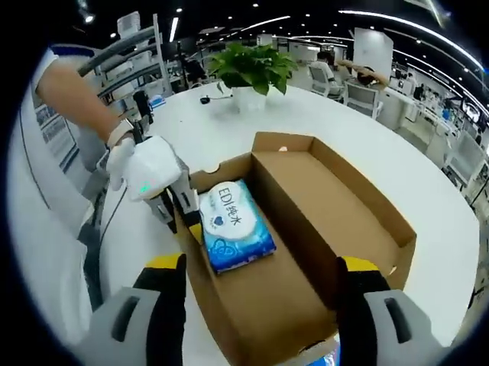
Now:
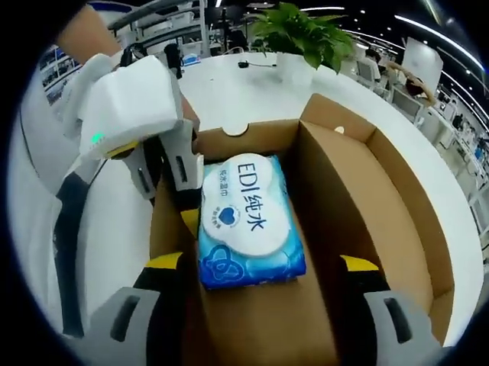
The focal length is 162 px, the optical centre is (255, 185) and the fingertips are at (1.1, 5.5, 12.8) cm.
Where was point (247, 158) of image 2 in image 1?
[223, 185]
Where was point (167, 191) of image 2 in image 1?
[179, 215]
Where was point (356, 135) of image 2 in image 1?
[298, 148]
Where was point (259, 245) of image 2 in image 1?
[240, 232]
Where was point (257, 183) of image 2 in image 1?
[232, 199]
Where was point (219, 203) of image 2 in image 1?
[212, 215]
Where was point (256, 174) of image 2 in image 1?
[230, 193]
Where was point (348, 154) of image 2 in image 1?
[290, 167]
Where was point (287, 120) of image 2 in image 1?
[243, 154]
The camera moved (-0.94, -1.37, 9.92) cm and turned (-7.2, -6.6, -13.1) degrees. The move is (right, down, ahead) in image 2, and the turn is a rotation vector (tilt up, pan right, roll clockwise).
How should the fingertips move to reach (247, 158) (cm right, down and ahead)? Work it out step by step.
Same point in image 1: (223, 185)
Lens distortion: small
Without the rotation = (223, 185) rotated by (7.2, 6.6, 13.1) degrees = (245, 160)
Shift in x = 245 - 247 = -2 px, too small to triangulate
Estimated depth: about 17.5 cm
Right of the camera = (x - centre x) * depth / focal length = (247 - 255) * 17.5 / 162 = -0.9 cm
Down from the camera = (y - centre y) * depth / focal length = (158 - 185) * 17.5 / 162 = -2.9 cm
From the fingertips = (right, down, depth) - fingertips = (-0.9, -2.9, 17.5) - (1.1, 5.5, 12.8) = (-2.0, -8.4, 4.7) cm
Would closing now pinch that exact spot? no
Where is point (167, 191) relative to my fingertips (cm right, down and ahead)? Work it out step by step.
Same point in image 1: (179, 215)
Lens distortion: large, but it has little effect on this depth
Without the rotation = (179, 215) rotated by (7.2, 6.6, 13.1) degrees = (199, 179)
Shift in x = 199 - 167 = 32 px
Pixels from centre = 199 - 255 = -56 px
Depth = (focal length * move right - pixels from centre * move ahead) / shift = (162 * (-0.94) - (-56) * 9.92) / 32 = (-152.28 - (-555.52)) / 32 = 403.24 / 32 = 12.6 cm
Right of the camera: about -7.6 cm
Down from the camera: about 0.5 cm
From the fingertips = (right, down, depth) - fingertips = (-7.6, 0.5, 12.6) - (1.1, 5.5, 12.8) = (-8.7, -5.0, -0.2) cm
Would closing now pinch that exact spot? no
